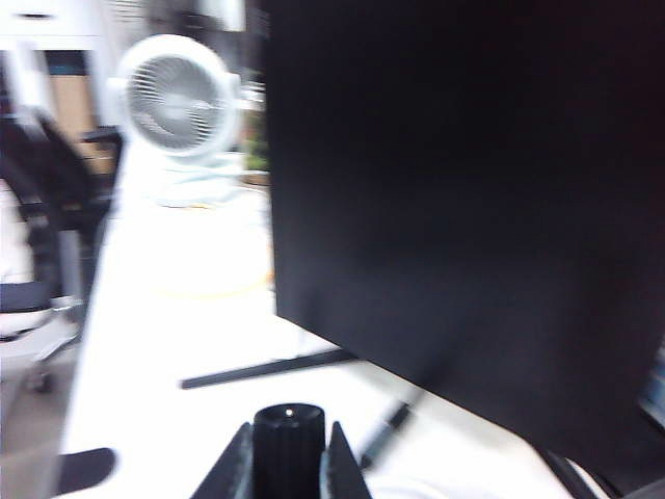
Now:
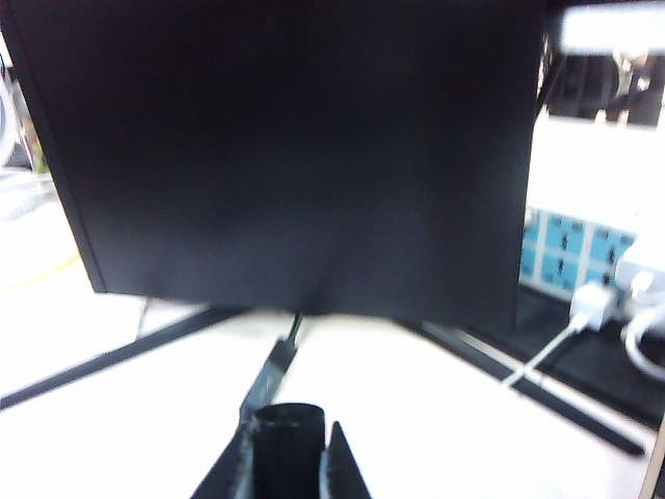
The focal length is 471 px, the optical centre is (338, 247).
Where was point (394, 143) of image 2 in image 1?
[546, 304]
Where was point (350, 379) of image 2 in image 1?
[455, 461]
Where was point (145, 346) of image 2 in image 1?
[301, 366]
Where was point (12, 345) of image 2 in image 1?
[210, 330]
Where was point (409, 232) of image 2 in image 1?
[541, 372]
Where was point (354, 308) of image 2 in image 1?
[475, 406]
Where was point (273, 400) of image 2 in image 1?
[388, 456]
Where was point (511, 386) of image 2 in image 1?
out of view
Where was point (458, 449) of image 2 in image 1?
out of view
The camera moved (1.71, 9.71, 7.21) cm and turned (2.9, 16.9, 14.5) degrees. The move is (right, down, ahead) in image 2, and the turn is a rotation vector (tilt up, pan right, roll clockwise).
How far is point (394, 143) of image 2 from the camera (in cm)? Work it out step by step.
Match in image 1: (546, 304)
Lens distortion: small
Corrected for the turn = (546, 304) rotated by (-2.9, -16.9, -14.5) degrees = (407, 289)
Shift in y = 289 − 143 = 146 px
Pixels from centre = 289 − 247 = 42 px
Depth = (focal length × move down − pixels from centre × move ahead) ÷ shift = (471 × 9.71 − 42 × 7.21) ÷ 146 = (4573.41 − 302.82) ÷ 146 = 4270.59 ÷ 146 = 29.3 cm
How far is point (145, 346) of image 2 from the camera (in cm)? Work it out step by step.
Match in image 1: (301, 366)
Lens distortion: small
Corrected for the turn = (301, 366) rotated by (-2.9, -16.9, -14.5) degrees = (191, 424)
Shift in y = 424 − 346 = 78 px
Pixels from centre = 424 − 247 = 177 px
Depth = (focal length × move down − pixels from centre × move ahead) ÷ shift = (471 × 9.71 − 177 × 7.21) ÷ 78 = (4573.41 − 1276.17) ÷ 78 = 3297.24 ÷ 78 = 42.3 cm
